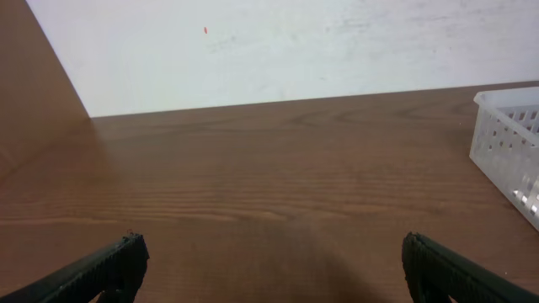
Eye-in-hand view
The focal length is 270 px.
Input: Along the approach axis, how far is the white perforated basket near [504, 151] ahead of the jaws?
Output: About 7.7 inches.
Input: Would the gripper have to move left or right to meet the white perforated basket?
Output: Right.
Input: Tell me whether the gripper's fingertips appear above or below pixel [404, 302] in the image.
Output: Above.
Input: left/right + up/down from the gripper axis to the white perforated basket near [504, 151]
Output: Right: 10.0 inches, then down: 2.3 inches.
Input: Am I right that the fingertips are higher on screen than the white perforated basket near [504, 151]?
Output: No.
